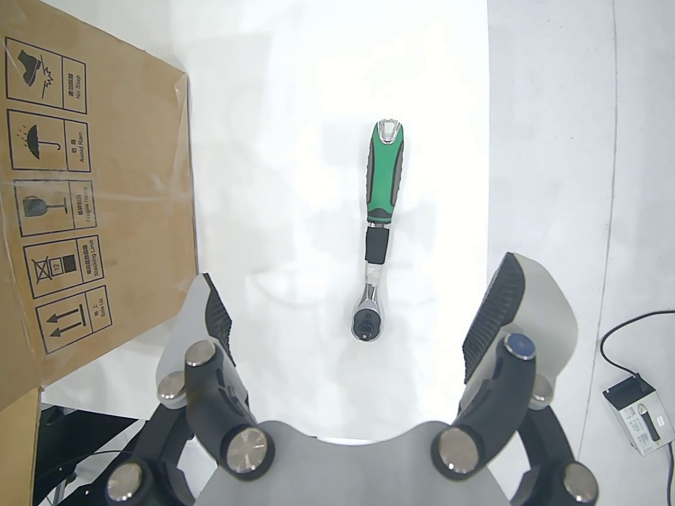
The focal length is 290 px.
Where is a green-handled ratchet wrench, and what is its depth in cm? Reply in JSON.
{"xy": [387, 141], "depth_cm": 22.9}
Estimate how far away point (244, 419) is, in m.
0.07
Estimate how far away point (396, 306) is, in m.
0.29
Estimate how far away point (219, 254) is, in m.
0.30
